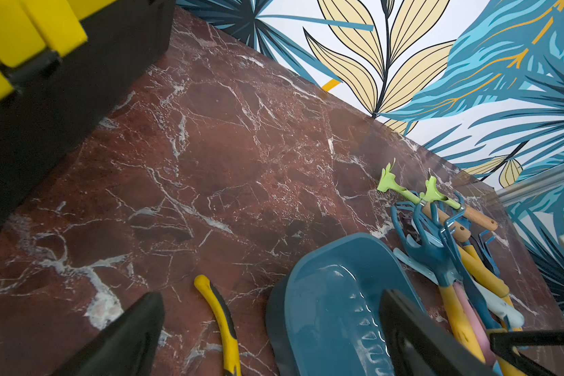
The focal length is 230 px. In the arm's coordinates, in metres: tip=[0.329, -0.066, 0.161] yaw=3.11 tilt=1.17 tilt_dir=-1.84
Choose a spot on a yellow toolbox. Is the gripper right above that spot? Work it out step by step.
Yellow toolbox: pixel (15, 38)
Going straight down, the gripper lands at: (188, 328)
Error right in the image ≈ -0.131 m
Error up in the image ≈ 0.092 m
Image right, in the arm's axes = (cos(yaw), sin(yaw)) = (cos(3.11), sin(3.11)) = (-1.000, 0.032)
Image up, in the arm's axes = (-sin(yaw), cos(yaw)) = (-0.032, -1.000)
Move = error right × image right + error up × image up = -0.131 × (-1.000, 0.032) + 0.092 × (-0.032, -1.000) = (0.128, -0.096) m
Goal = tip + move = (0.329, -0.066) + (0.128, -0.096) = (0.457, -0.162) m
Length of the move = √(0.128² + (-0.096)²) = 0.160 m
Lined up (within 0.02 m)? 0.160 ≥ 0.02, so no
